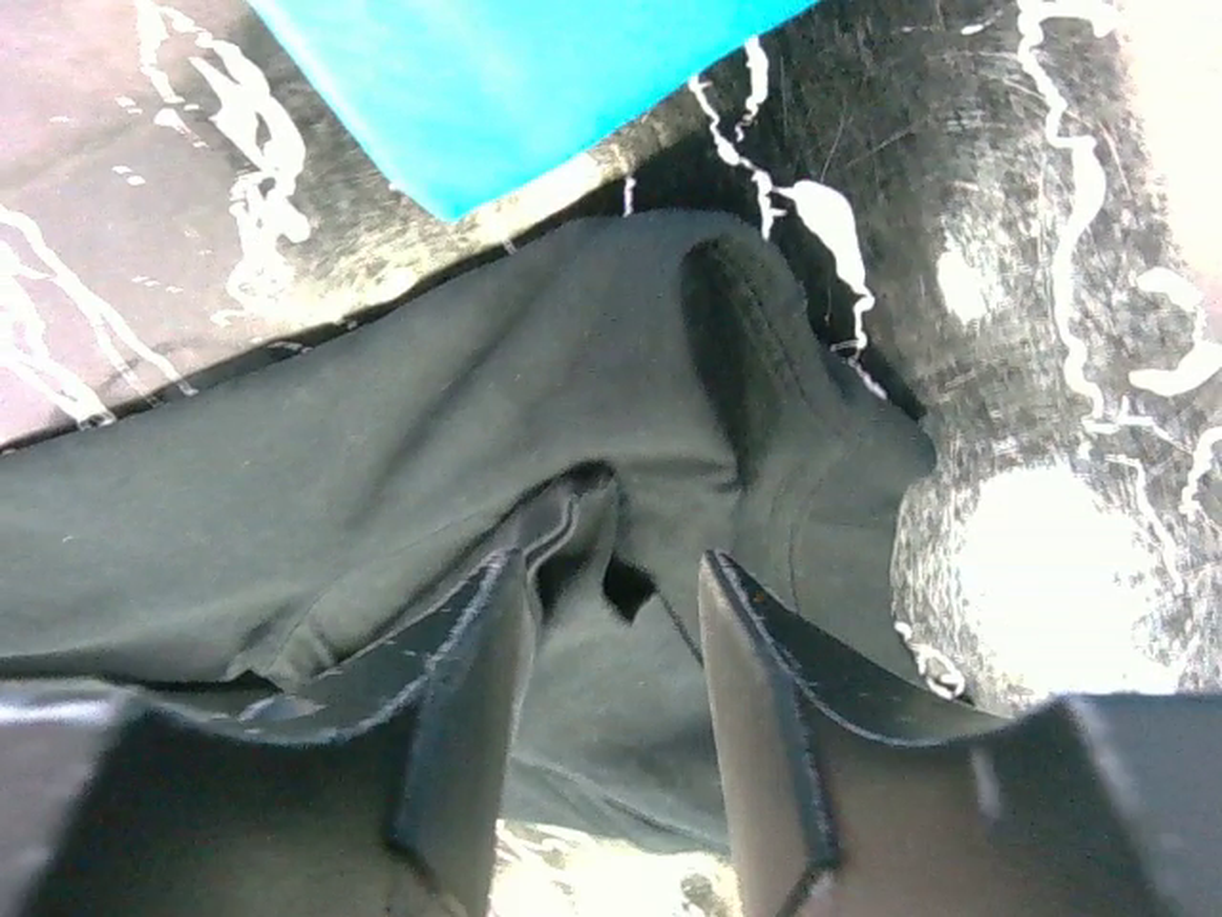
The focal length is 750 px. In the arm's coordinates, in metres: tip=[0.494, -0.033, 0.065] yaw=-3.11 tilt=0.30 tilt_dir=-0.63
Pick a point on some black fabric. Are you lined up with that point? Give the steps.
Black fabric: at (243, 530)
Where the gripper would land: (652, 437)
Error right in the image: about -0.136 m
Error up in the image: about -0.061 m
Image right, in the arm's axes = (cos(yaw), sin(yaw)) = (cos(-3.11), sin(-3.11)) = (-1.000, -0.032)
Image up, in the arm's axes = (-sin(yaw), cos(yaw)) = (0.032, -1.000)
Move = error right * image right + error up * image up = -0.136 * (-1.000, -0.032) + (-0.061) * (0.032, -1.000) = (0.134, 0.065) m
Goal = tip + move = (0.494, -0.033) + (0.134, 0.065) = (0.628, 0.032) m
Length of the move = sqrt(0.134^2 + 0.065^2) = 0.149 m
Lined up (within 0.02 m)? 0.149 >= 0.02, so no
